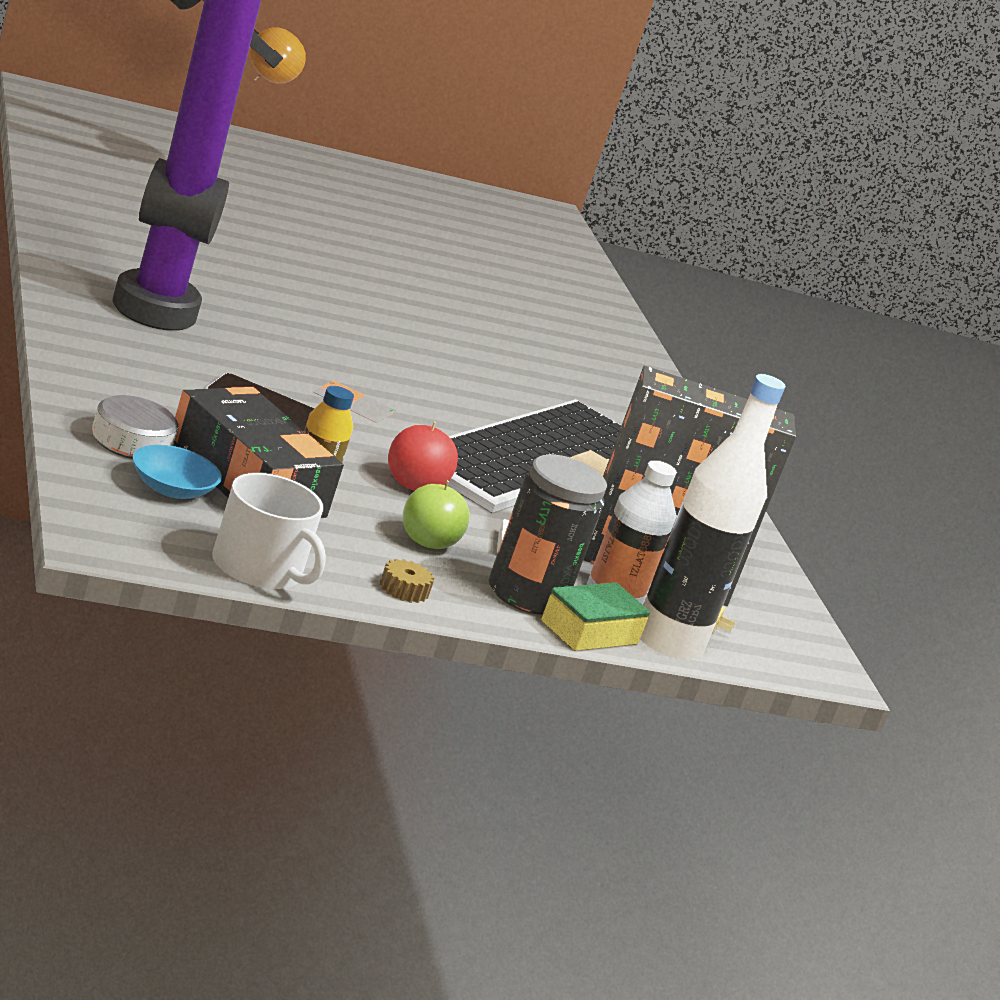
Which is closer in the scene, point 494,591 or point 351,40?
point 494,591

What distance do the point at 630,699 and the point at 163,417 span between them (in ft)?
5.05

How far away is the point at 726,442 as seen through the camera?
240.8 cm

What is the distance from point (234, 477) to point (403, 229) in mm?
991

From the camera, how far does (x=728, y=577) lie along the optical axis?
8.020ft

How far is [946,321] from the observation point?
6.16m

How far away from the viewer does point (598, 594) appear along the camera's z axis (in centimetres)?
245.3

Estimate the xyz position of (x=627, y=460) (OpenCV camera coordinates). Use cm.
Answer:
(13.4, -4.2, 255.8)

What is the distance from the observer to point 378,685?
3.68 m

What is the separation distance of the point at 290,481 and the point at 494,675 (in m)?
1.49

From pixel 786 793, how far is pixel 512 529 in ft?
4.82

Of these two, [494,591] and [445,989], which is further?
[445,989]

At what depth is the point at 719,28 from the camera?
574.2cm

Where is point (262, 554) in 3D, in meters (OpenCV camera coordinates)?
(-0.226, 0.052, 2.315)

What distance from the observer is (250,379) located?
2.76 metres

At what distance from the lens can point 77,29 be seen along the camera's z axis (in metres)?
3.44

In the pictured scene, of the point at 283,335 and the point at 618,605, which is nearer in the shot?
the point at 618,605
